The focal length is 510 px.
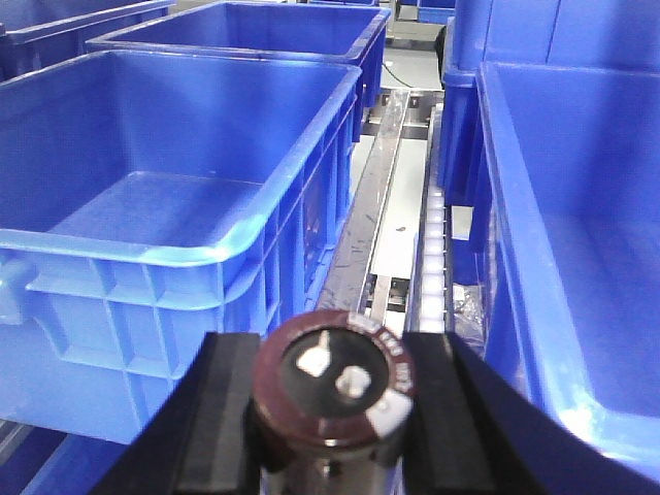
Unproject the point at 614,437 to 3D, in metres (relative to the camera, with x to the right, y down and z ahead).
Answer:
(0.085, 0.062, 0.154)

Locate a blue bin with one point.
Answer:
(155, 244)

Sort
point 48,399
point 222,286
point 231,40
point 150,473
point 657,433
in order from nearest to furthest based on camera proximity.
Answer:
point 150,473 → point 657,433 → point 222,286 → point 48,399 → point 231,40

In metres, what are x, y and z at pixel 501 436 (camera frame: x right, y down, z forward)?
(0.025, 0.030, 0.075)

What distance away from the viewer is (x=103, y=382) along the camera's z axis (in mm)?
293

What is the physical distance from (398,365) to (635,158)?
0.578 metres

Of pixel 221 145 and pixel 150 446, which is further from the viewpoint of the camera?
pixel 221 145

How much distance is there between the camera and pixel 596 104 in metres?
0.544

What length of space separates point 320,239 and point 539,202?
0.281 meters

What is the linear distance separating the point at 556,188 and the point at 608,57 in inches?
5.75

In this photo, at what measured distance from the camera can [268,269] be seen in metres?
0.307

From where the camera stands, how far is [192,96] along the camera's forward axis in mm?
618

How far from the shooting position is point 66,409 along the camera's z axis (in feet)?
1.038

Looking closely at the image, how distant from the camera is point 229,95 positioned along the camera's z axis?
0.609m

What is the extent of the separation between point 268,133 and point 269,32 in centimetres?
47.4

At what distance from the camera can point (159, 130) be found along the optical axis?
647 mm

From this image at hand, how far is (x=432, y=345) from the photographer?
104 mm

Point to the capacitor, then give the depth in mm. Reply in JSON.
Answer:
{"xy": [336, 384], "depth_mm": 85}

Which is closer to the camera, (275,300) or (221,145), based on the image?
(275,300)
